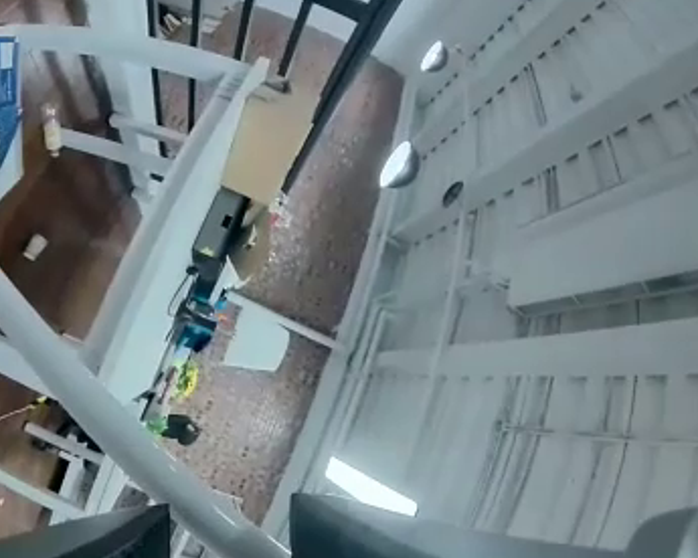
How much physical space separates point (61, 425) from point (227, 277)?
1968 mm

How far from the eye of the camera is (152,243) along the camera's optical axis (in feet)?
1.374

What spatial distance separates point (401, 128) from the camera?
5480mm

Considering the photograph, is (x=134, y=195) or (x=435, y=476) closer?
(x=134, y=195)

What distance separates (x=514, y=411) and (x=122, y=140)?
3118 mm

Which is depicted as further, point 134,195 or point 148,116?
point 134,195

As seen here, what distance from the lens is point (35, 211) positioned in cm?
80.6

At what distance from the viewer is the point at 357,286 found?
14.247ft

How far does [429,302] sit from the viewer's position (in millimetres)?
3633

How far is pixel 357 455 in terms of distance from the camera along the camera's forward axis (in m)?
3.436

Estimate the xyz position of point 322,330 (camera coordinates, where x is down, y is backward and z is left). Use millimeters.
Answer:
(661, -3980, 323)

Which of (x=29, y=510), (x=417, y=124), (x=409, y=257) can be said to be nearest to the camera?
(x=29, y=510)

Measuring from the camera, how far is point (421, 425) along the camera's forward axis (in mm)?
2902

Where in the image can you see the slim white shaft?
[43,338]

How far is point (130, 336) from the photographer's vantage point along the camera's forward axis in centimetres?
37.5

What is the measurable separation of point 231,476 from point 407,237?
3968mm

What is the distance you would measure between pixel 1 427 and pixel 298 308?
3.329m

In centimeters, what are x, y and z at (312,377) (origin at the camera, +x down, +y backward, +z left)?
(123.0, -375.5, 41.8)
